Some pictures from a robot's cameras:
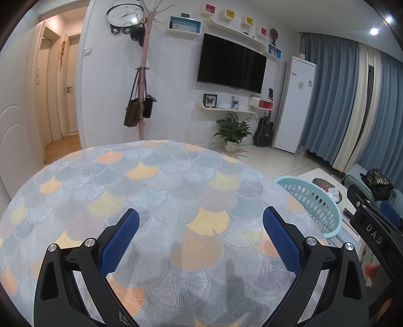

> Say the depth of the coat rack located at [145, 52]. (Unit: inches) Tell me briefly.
About 41 in.
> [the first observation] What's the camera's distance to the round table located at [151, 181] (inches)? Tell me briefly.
Around 10 in.
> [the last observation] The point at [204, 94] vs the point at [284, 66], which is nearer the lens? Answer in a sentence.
The nearer one is the point at [204, 94].
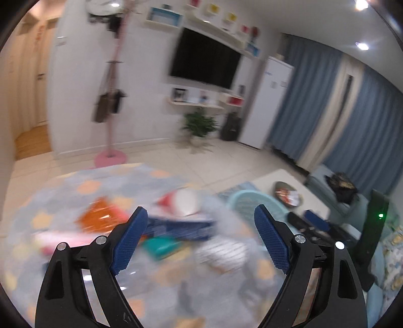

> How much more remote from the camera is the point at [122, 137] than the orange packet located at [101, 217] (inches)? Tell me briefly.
Close to 56 in.
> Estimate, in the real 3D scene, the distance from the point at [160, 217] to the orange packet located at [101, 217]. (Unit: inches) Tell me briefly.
Best guess: 4 in.
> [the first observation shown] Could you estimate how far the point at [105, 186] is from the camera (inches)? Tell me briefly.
9 in from the camera.
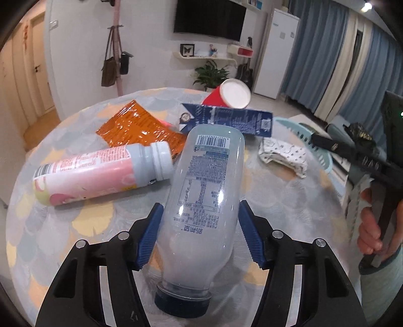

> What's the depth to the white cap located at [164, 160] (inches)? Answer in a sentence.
I'd say 5 in.
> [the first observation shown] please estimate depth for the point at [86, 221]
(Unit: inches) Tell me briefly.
6 in, roughly.
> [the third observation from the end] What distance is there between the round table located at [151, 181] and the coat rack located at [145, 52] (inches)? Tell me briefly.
Estimated: 54 in.
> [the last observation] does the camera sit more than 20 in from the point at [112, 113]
No.
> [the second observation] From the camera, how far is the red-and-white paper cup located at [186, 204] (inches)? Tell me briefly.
Approximately 10 in.
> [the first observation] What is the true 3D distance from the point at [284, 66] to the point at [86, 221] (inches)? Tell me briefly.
Somewhere around 124 in.
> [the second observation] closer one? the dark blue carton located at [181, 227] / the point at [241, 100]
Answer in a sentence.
The nearer one is the dark blue carton located at [181, 227].
